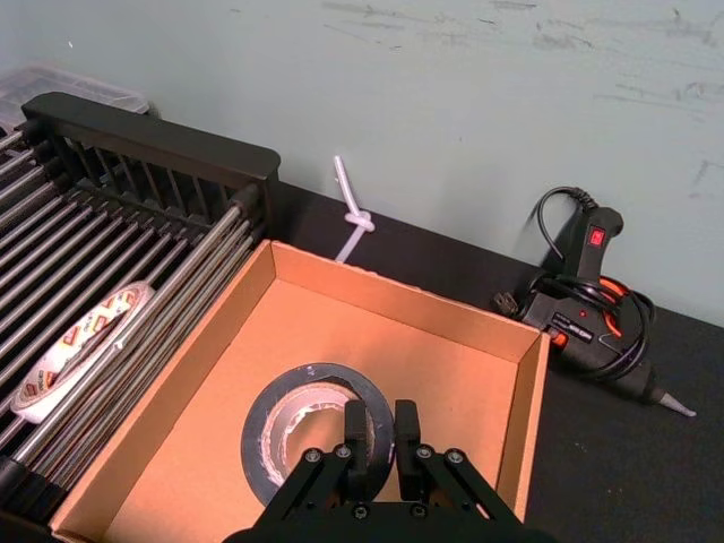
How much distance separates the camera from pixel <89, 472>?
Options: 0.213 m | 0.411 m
0.213 m
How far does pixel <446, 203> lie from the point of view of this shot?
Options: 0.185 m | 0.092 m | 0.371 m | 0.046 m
0.371 m
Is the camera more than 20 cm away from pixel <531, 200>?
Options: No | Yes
Yes
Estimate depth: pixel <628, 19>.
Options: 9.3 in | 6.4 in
9.3 in
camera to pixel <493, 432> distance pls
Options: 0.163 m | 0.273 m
0.273 m
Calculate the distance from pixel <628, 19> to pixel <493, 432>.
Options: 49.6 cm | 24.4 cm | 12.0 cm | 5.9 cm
24.4 cm
